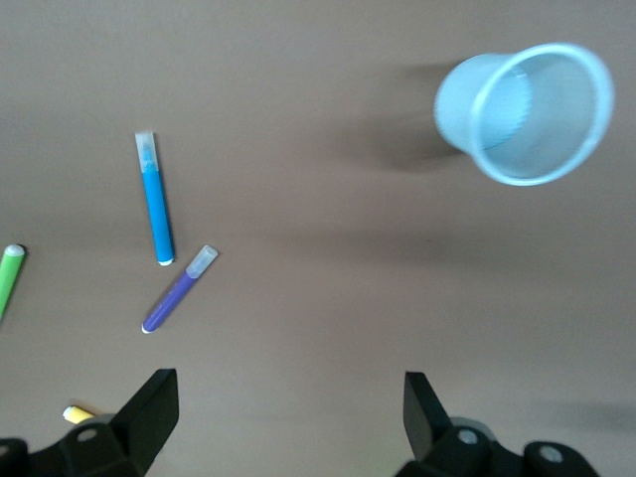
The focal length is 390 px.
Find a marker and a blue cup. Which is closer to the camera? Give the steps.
Marker: pixel (209, 253), depth ≈ 39.2 cm
Blue cup: pixel (529, 111), depth ≈ 33.1 cm
Comparison: 33.1 < 39.2
Closer: blue cup
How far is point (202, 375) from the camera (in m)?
0.468
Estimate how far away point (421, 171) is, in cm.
36.4
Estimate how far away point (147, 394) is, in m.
0.128
